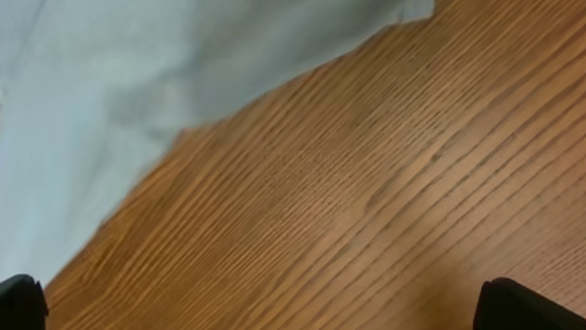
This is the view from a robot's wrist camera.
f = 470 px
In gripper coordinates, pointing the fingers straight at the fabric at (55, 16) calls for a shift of 10.7 centimeters to the left and 2.6 centimeters up.
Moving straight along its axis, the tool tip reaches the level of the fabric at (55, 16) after 16.9 centimeters.
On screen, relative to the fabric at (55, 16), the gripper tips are lower.
